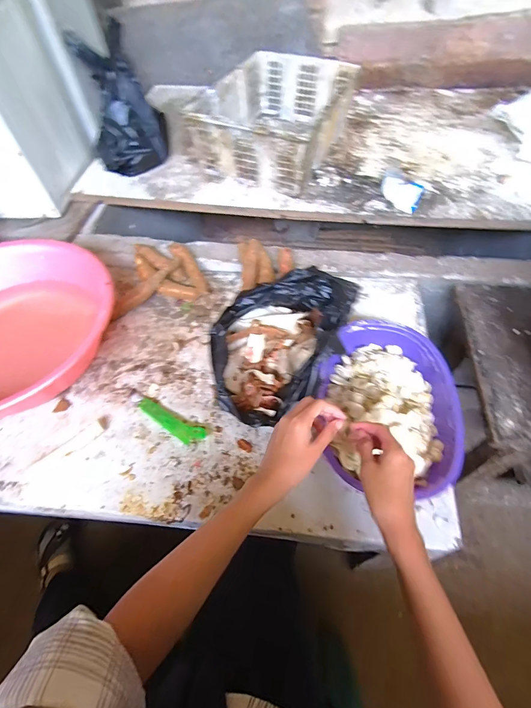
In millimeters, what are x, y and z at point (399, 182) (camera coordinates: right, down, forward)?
(331, -422, 831)

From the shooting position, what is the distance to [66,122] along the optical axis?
93.8 centimetres

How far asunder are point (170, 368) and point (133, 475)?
208 millimetres

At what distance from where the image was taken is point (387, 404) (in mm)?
524

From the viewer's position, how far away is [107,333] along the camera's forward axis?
2.356 ft

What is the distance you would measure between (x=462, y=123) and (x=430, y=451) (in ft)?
3.757

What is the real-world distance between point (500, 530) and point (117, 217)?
146.0 centimetres

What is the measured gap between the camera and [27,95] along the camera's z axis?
0.796 metres

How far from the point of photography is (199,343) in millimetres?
708

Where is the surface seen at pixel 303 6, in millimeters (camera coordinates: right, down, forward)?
(125, -1153, 1119)

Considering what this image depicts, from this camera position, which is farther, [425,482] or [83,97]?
[83,97]

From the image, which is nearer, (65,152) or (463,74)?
(65,152)

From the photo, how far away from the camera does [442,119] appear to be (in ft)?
3.667

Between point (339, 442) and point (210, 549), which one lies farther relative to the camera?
point (339, 442)

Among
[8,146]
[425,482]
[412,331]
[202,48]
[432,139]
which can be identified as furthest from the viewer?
[202,48]

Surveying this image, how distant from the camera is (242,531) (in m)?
0.362

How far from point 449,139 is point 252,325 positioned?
960mm

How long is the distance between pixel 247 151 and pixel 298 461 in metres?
0.785

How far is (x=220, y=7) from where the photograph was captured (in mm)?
1137

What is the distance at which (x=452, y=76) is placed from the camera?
1.266 meters

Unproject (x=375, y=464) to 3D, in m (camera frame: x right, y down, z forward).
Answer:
(0.119, 0.120, 0.366)

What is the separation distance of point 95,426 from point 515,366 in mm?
752

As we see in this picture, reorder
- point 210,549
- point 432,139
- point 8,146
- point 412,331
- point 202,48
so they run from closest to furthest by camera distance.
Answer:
point 210,549, point 412,331, point 8,146, point 432,139, point 202,48
